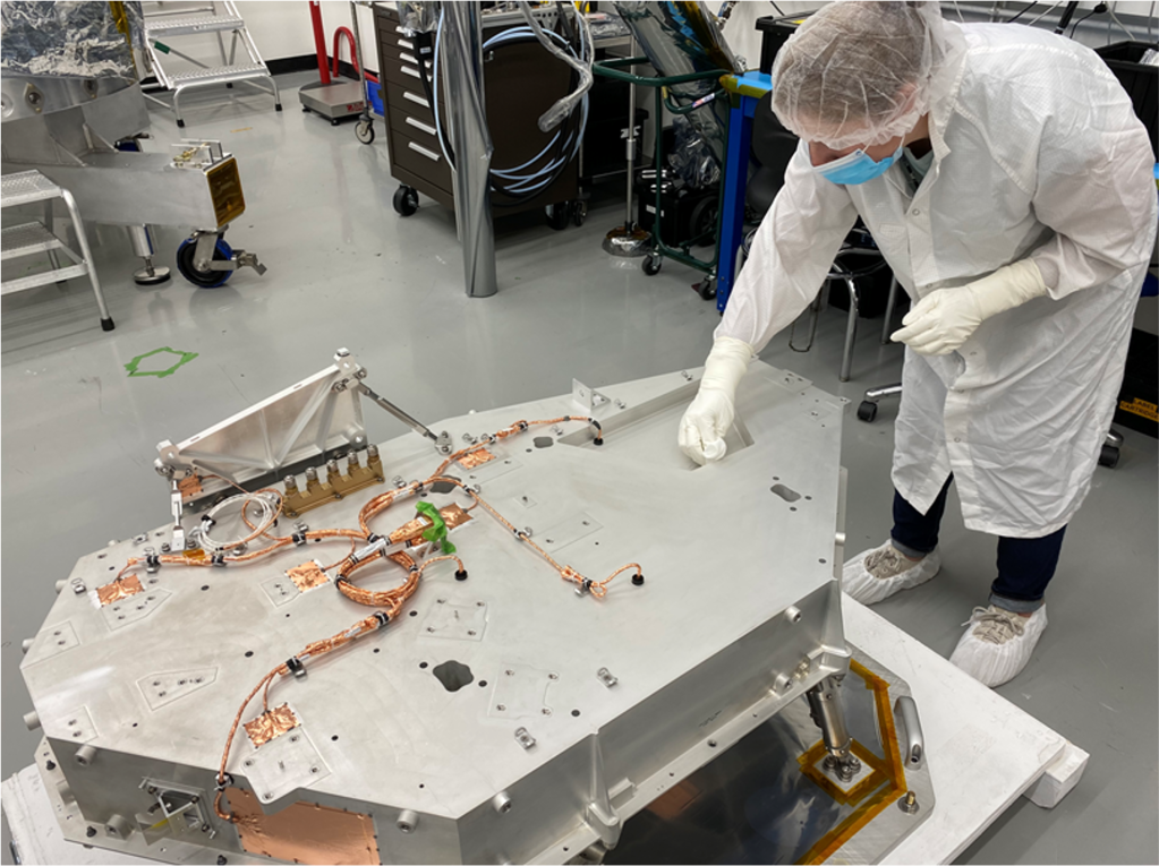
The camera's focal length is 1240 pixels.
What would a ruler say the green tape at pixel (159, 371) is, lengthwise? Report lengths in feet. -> 0.7
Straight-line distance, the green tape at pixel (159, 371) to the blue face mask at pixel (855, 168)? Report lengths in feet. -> 7.8
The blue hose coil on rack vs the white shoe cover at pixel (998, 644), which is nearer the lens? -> white shoe cover
